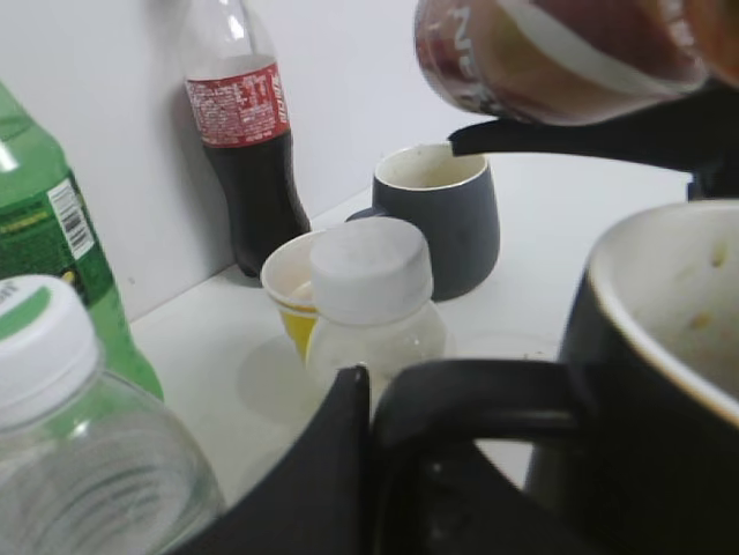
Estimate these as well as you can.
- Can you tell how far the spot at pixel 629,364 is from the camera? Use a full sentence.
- From where the picture was taken, the spot at pixel 629,364 is about 7.3 cm away.
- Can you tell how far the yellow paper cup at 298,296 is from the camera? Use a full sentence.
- From where the picture was taken, the yellow paper cup at 298,296 is about 27.7 cm away.
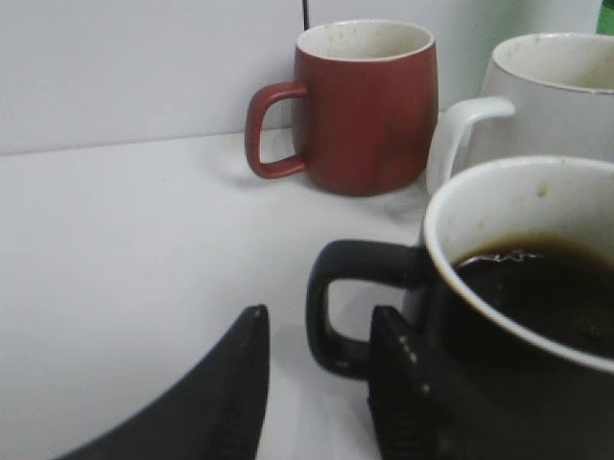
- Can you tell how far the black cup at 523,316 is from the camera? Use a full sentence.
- From where the picture was taken, the black cup at 523,316 is about 14.7 cm away.
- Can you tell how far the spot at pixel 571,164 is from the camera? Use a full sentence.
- From where the picture was taken, the spot at pixel 571,164 is about 14.6 cm away.
